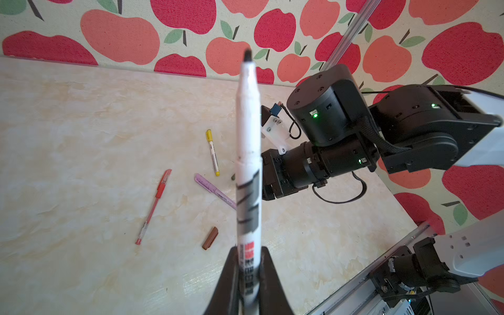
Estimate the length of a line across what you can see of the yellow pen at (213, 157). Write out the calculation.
Physical span ≈ 13.7 cm
Edges: (207, 129), (217, 176)
Span in pixels = sqrt((217 - 207)^2 + (176 - 129)^2) = 48 px
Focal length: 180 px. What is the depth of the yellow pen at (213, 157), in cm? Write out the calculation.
Depth = focal length * physical span / span in pixels = 180 * 13.7 / 48 = 51.4 cm
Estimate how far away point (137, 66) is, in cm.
58.6
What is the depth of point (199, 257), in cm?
33.5
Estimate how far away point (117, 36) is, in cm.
51.3
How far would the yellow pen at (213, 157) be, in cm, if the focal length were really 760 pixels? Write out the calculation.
Depth = focal length * physical span / span in pixels = 760 * 13.7 / 48 = 216.9 cm
